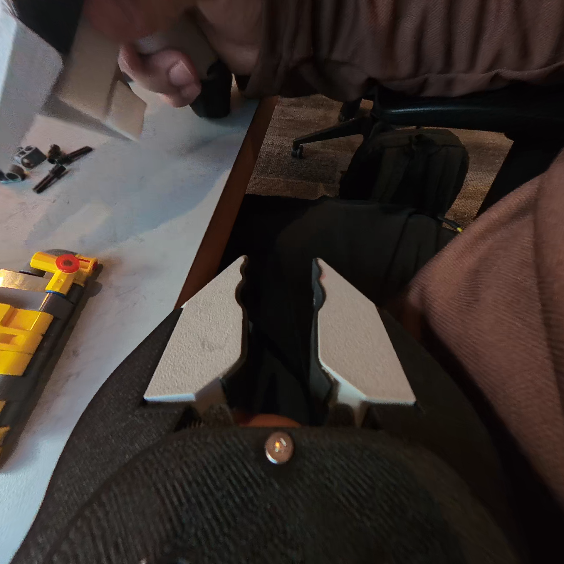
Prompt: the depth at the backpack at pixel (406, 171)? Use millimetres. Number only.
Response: 572

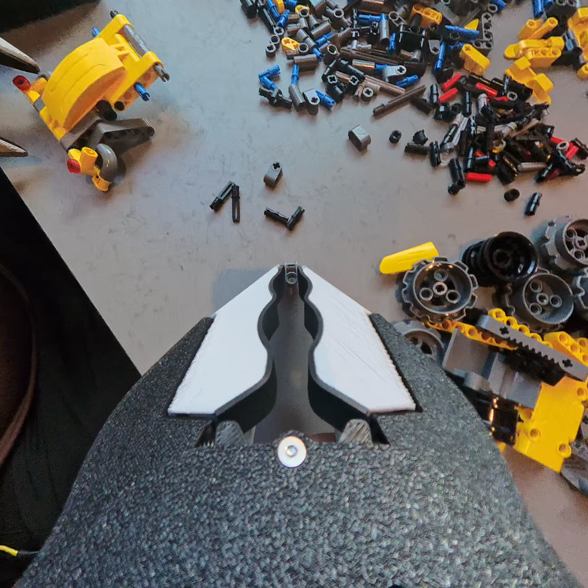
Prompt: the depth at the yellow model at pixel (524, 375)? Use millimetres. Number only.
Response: 141

